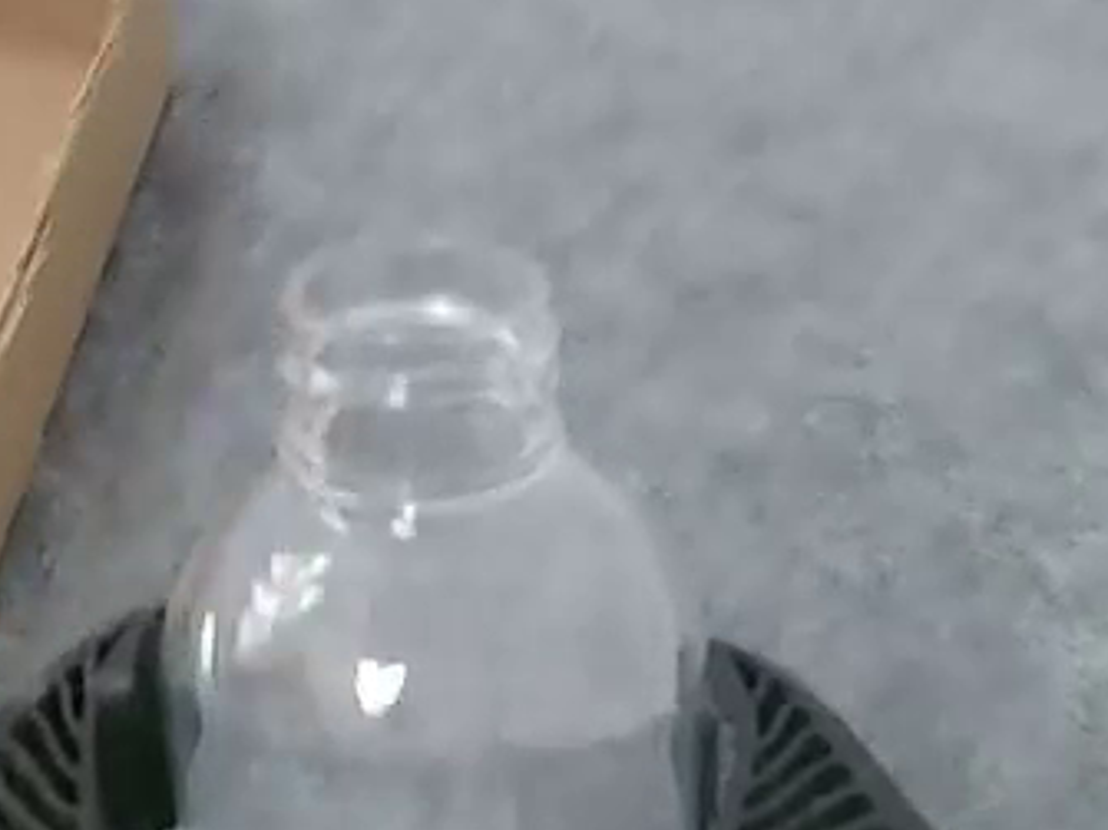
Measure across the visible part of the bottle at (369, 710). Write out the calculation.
True size ≈ 4.1 cm
Opposite edges: (176, 710), (676, 710)
Apparent size = 676 - 176 = 500 px
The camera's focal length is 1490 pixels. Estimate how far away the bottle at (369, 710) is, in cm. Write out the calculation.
Depth = focal length * true size / apparent size = 1490 * 4.1 / 500 = 12.2 cm
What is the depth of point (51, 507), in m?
0.27
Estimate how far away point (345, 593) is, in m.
0.12
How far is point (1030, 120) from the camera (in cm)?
33.6
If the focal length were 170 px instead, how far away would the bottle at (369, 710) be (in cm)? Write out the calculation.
Depth = focal length * true size / apparent size = 170 * 4.1 / 500 = 1.4 cm
